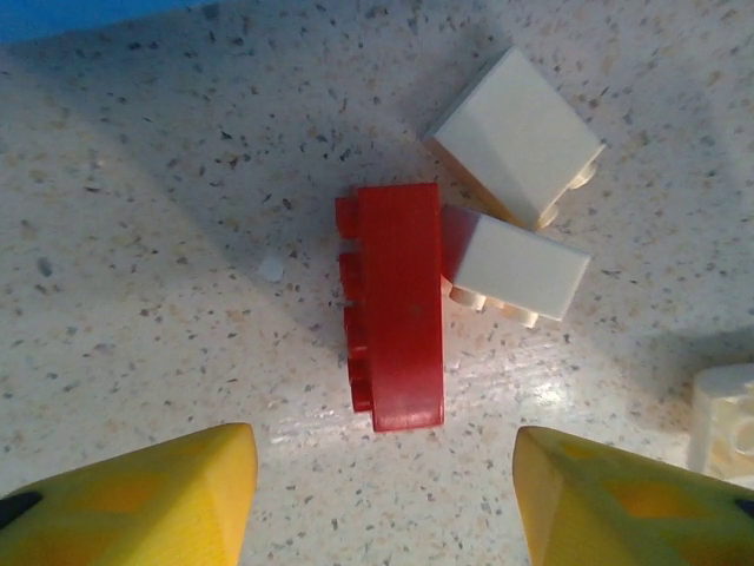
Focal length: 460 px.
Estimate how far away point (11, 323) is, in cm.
13.2
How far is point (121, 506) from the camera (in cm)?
6.8
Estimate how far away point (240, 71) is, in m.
0.125
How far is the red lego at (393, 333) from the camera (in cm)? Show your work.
True size ≈ 6.2 cm
Opposite edges: (386, 187), (398, 429)
Size in the image = √((398 - 386)² + (429 - 187)²) = 242 px
Distance = focal length × true size / size in the image = 460 × 6.2 / 242 = 11.8 cm
